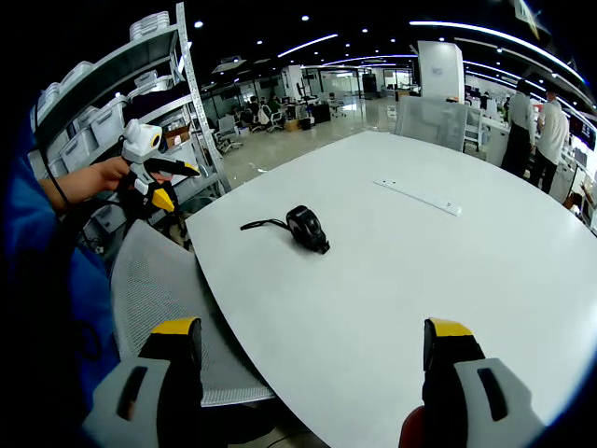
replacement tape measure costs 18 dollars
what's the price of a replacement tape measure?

18 dollars

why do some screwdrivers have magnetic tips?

The magnet holds steel screws on the tip so they don't drop while you start them.

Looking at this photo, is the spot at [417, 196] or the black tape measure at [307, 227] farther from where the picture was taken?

My answer is the spot at [417, 196].

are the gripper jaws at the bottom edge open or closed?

They're open, with a wide gap between them.

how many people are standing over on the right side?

Two people are standing on the right.

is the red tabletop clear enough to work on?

The tabletop is white, not red.

